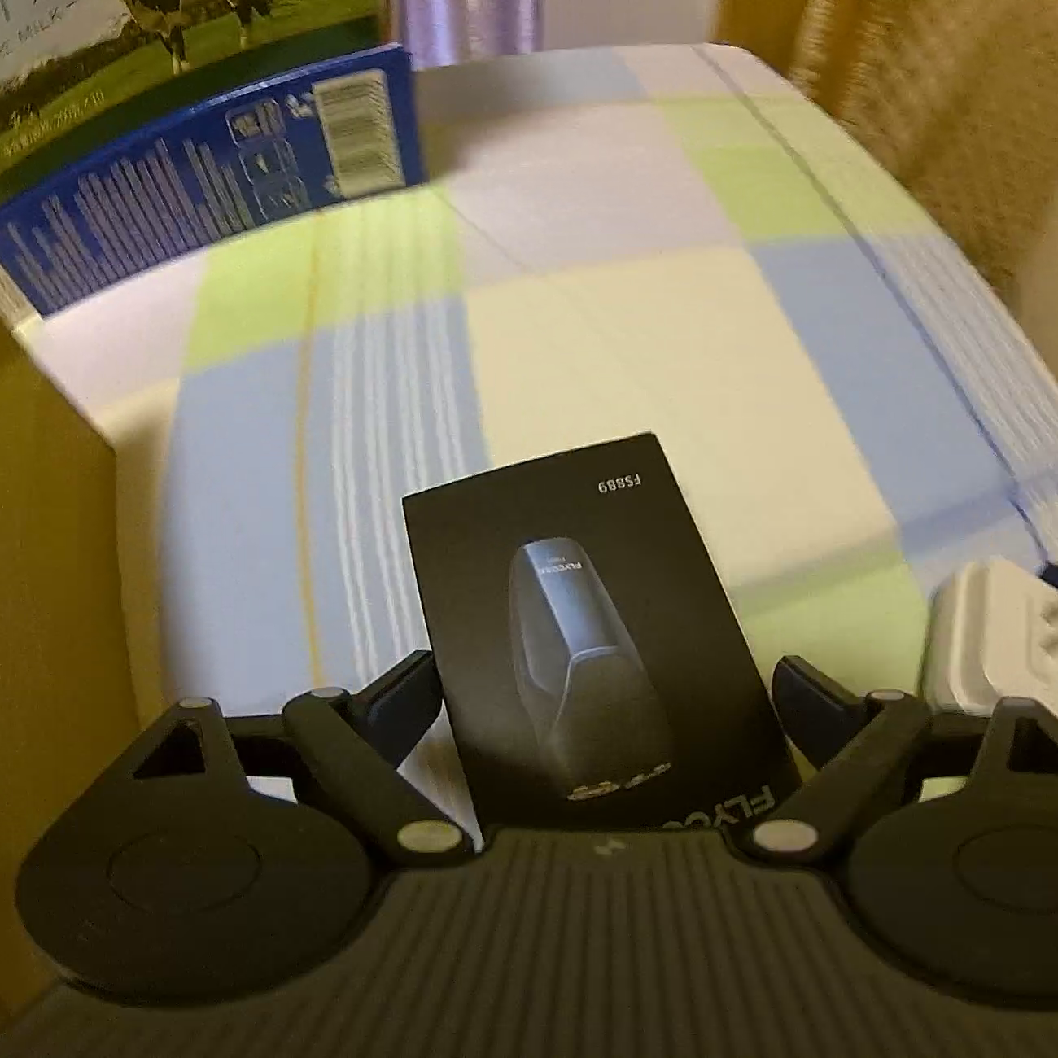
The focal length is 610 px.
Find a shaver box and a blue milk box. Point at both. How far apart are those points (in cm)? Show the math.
Shaver box: at (605, 692), depth ≈ 13.1 cm
Blue milk box: at (320, 133), depth ≈ 24.0 cm
Gap in the image plane ≈ 27.6 cm
Depth gap = 24.0 - 13.1 = 10.9 cm
Straight-line distance = √(gap in the image plane² + depth gap²) = √(27.6² + 10.9²) = 29.7 cm
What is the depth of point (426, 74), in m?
0.36
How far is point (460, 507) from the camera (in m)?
0.15
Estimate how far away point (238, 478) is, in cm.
21.3
